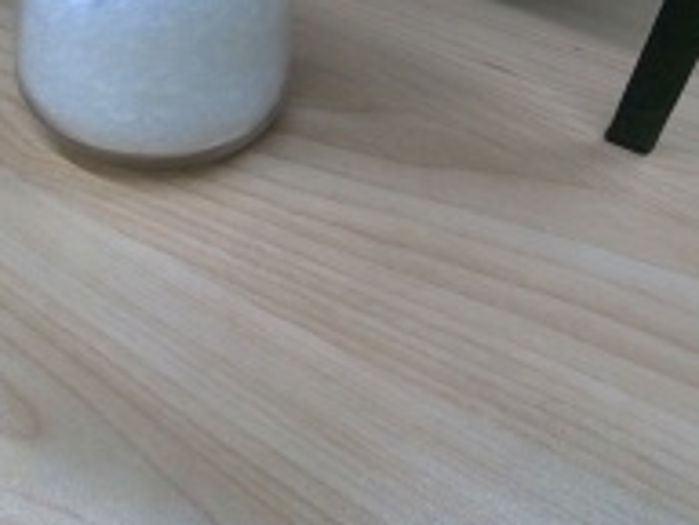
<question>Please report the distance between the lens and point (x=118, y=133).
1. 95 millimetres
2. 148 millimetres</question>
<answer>2</answer>
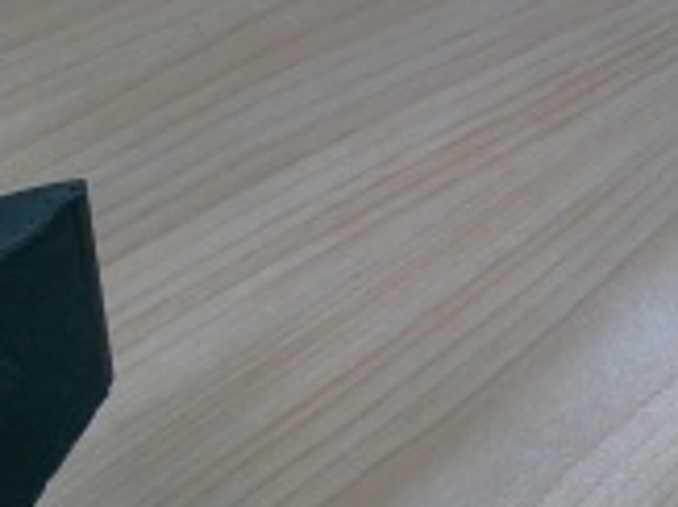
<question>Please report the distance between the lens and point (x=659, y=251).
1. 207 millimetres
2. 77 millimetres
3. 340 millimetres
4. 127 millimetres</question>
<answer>4</answer>
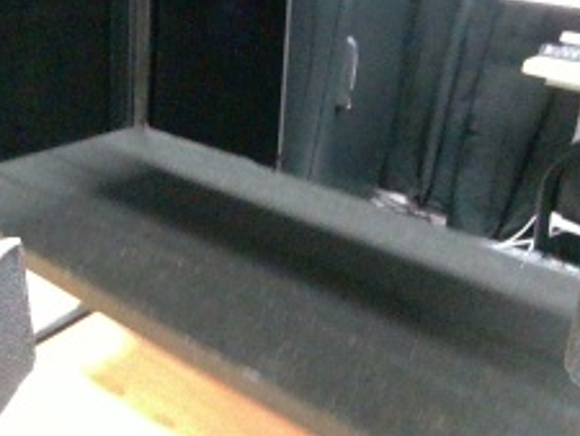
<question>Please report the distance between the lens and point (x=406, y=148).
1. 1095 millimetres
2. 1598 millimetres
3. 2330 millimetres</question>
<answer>3</answer>
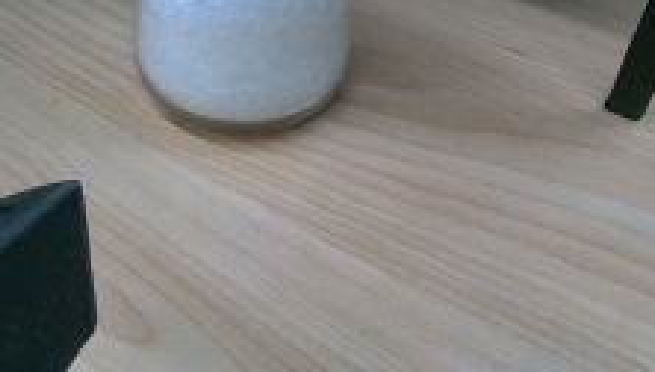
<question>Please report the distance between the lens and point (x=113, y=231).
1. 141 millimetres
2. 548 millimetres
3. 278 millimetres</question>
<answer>1</answer>
